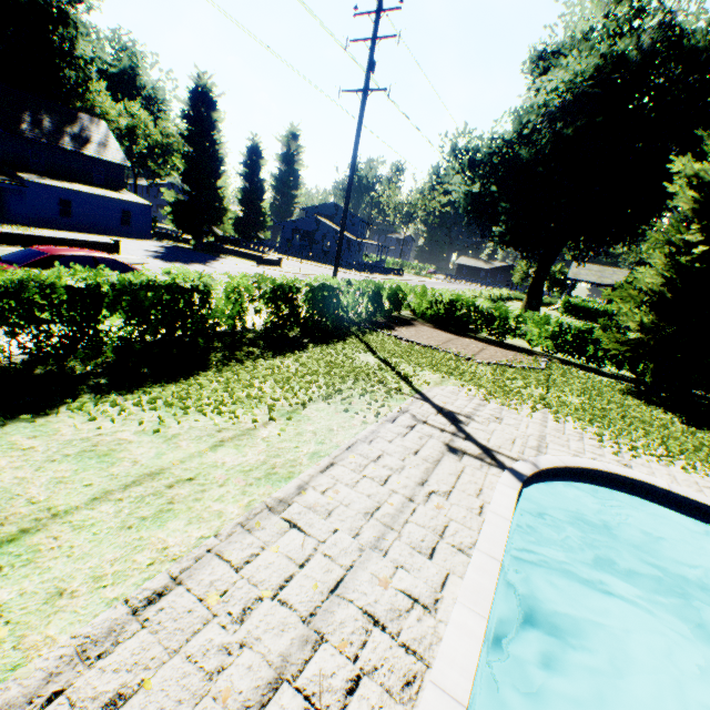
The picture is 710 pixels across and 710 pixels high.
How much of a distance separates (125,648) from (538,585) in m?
7.97

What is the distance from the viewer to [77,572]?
10.2ft

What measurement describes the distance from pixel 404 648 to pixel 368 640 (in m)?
0.31

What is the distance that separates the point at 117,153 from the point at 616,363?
48.3m

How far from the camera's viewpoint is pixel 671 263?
1184 centimetres

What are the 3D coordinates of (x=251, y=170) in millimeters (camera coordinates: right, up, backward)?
(-15513, 27625, -53094)

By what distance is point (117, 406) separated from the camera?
573cm

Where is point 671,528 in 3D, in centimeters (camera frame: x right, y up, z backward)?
(583, -320, -654)

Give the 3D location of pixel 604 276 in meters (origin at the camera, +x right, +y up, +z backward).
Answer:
(30.56, 9.60, -43.56)

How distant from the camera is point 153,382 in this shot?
6691 mm

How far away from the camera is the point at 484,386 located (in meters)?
10.2

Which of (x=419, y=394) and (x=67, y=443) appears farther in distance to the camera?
(x=419, y=394)

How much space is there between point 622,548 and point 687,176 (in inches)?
475

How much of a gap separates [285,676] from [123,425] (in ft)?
13.6

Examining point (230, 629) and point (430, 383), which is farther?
point (430, 383)

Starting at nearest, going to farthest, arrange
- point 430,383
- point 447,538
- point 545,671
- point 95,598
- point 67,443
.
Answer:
point 95,598 → point 447,538 → point 67,443 → point 545,671 → point 430,383

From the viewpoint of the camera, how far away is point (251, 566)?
3459mm

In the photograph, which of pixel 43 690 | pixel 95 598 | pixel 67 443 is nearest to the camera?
pixel 43 690

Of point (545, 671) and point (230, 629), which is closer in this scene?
point (230, 629)

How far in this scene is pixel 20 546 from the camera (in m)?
3.23

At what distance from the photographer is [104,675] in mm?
2461

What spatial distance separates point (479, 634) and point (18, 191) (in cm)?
4189

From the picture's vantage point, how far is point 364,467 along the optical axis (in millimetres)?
5375
